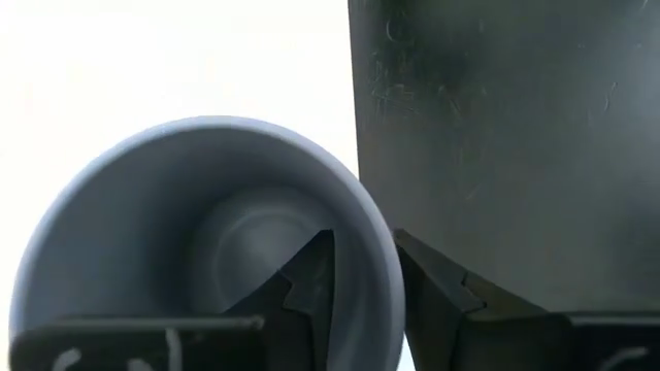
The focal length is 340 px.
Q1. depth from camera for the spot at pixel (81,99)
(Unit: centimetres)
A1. Around 18.2 centimetres.

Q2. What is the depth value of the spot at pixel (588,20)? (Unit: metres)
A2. Around 0.340 metres.

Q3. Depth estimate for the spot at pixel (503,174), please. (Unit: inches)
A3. Around 12.6 inches.

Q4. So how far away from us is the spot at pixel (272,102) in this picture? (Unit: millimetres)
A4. Around 181 millimetres.

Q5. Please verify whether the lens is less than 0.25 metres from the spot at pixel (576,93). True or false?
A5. False.

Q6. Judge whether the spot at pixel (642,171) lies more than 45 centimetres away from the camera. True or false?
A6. False.

